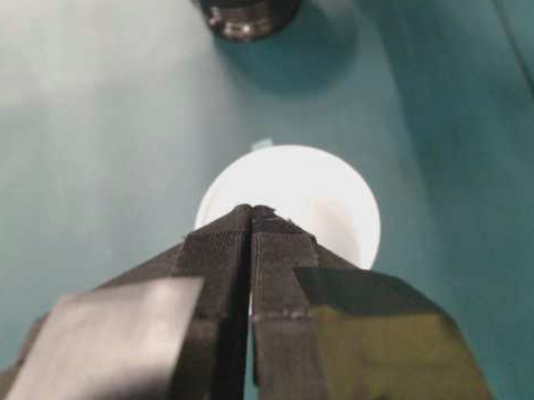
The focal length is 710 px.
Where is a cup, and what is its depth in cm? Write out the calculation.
Position in the image: (308, 190)
Edge pixels: (215, 179), (380, 217)
Size in the image = √((380 − 215)² + (217 − 179)²) = 169 px
True size ≈ 7.4 cm
Distance = focal length × true size ÷ size in the image = 710 × 7.4 ÷ 169 = 31.1 cm
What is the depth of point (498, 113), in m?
0.378
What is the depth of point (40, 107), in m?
0.435
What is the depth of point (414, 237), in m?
0.355
